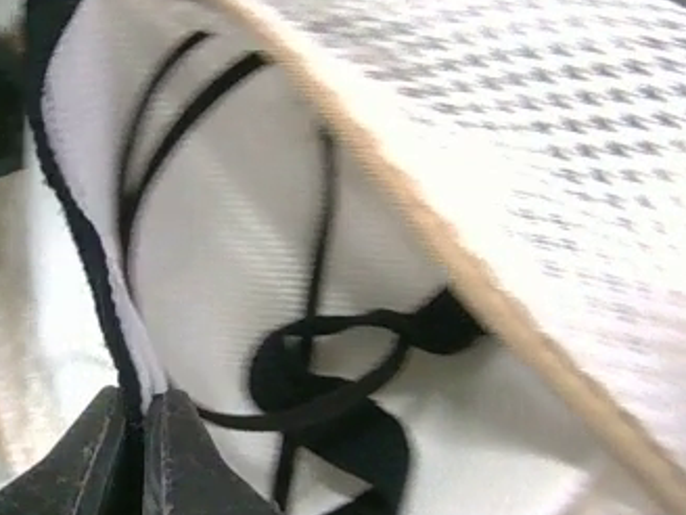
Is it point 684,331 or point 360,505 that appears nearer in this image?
point 684,331

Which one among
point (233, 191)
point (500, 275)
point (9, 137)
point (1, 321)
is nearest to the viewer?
point (500, 275)

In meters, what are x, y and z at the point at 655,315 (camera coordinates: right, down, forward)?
(0.048, 0.009, 0.152)

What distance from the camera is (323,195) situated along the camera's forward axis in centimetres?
22.5

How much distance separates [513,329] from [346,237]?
0.274ft

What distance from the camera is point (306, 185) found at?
0.738 ft

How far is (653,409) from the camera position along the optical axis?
0.499 feet

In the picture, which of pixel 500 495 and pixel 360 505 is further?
pixel 360 505

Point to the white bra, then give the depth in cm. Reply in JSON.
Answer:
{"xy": [218, 248], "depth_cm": 22.4}

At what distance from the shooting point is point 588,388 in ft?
0.493

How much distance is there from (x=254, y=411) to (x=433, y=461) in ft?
0.148

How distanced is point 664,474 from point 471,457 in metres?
0.047

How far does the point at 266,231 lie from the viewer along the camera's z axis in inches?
8.88

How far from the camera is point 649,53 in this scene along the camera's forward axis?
0.533 feet

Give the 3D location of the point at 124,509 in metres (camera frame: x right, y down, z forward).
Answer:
(-0.029, 0.033, 0.115)

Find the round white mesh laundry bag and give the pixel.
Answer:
(574, 112)

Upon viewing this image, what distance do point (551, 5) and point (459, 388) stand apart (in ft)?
0.271

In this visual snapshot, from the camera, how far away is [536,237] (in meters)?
0.150

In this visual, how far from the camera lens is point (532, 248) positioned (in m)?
0.149
